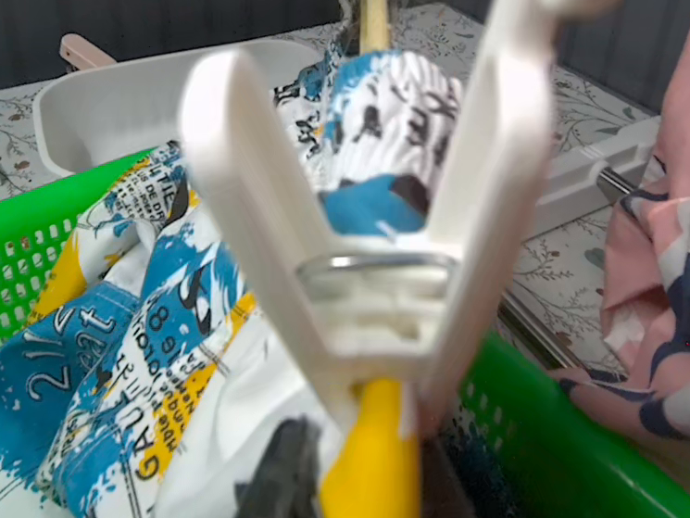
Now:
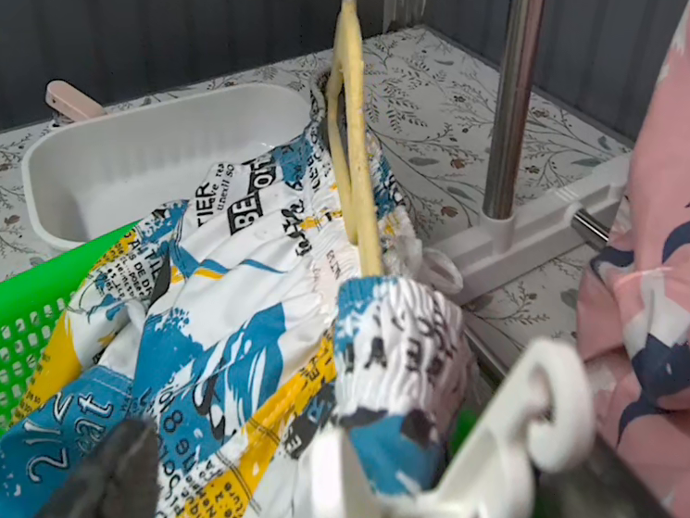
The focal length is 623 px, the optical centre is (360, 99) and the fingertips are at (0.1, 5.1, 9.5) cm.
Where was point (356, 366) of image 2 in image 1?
[343, 144]
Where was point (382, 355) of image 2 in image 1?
[376, 125]
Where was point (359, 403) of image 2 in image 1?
[344, 177]
